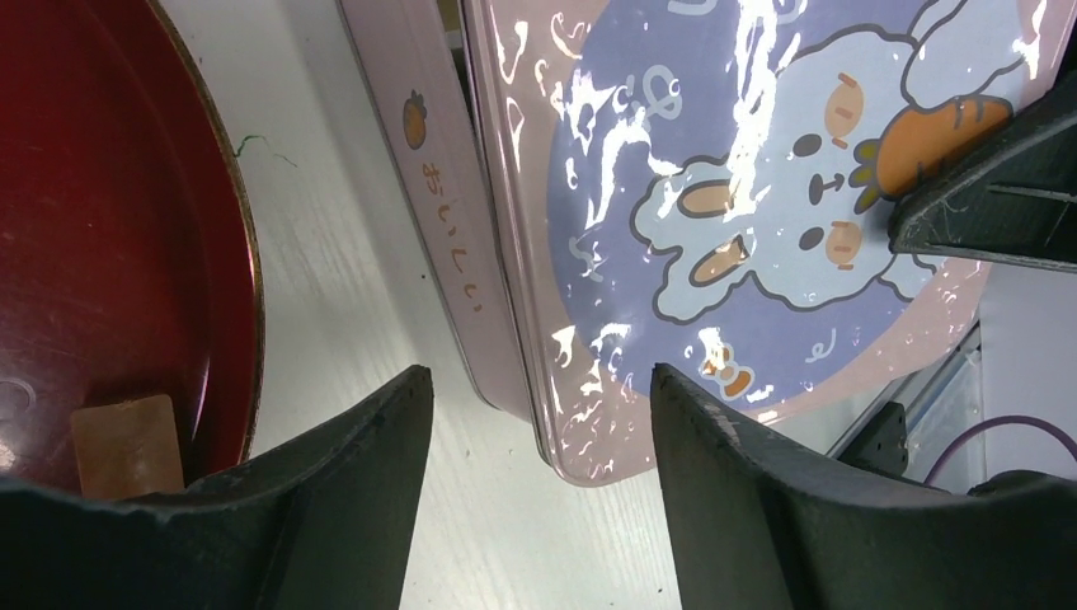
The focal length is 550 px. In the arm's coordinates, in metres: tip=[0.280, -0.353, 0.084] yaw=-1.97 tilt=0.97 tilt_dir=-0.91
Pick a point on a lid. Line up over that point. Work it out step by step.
Lid: pixel (715, 132)
Going straight down, the gripper lands at: (427, 344)
Error right in the picture ~ 0.046 m
Error up in the picture ~ 0.067 m
Picture right, in the arm's axes = (cos(yaw), sin(yaw)) = (cos(-1.97), sin(-1.97)) = (-0.389, -0.921)
Picture up, in the arm's axes = (-sin(yaw), cos(yaw)) = (0.921, -0.389)
Move = error right * picture right + error up * picture up = 0.046 * (-0.389, -0.921) + 0.067 * (0.921, -0.389) = (0.044, -0.068) m
New position = tip + move = (0.280, -0.353) + (0.044, -0.068) = (0.324, -0.421) m
Distance to move = sqrt(0.044**2 + (-0.068)**2) = 0.081 m
Lined up to begin with (within 0.02 m)? 0.081 >= 0.02, so no
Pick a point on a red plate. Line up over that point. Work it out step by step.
Red plate: pixel (132, 289)
Going straight down, the gripper lands at: (427, 344)
Error right in the picture ~ -0.088 m
Error up in the picture ~ 0.025 m
Picture right, in the arm's axes = (cos(yaw), sin(yaw)) = (cos(-1.97), sin(-1.97)) = (-0.389, -0.921)
Picture up, in the arm's axes = (-sin(yaw), cos(yaw)) = (0.921, -0.389)
Move = error right * picture right + error up * picture up = -0.088 * (-0.389, -0.921) + 0.025 * (0.921, -0.389) = (0.057, 0.071) m
New position = tip + move = (0.280, -0.353) + (0.057, 0.071) = (0.337, -0.282) m
Distance to move = sqrt(0.057**2 + 0.071**2) = 0.091 m
Lined up to begin with (within 0.02 m)? 0.091 >= 0.02, so no
